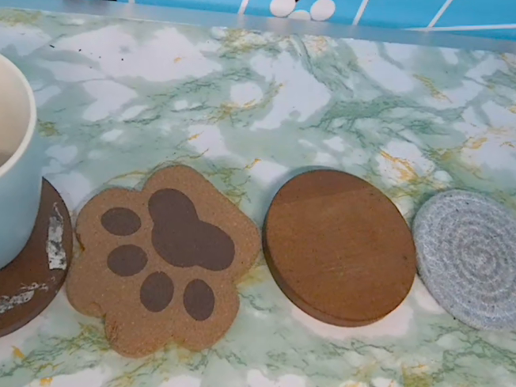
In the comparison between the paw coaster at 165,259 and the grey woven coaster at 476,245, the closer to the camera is the paw coaster.
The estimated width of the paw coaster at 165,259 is 12.1 centimeters.
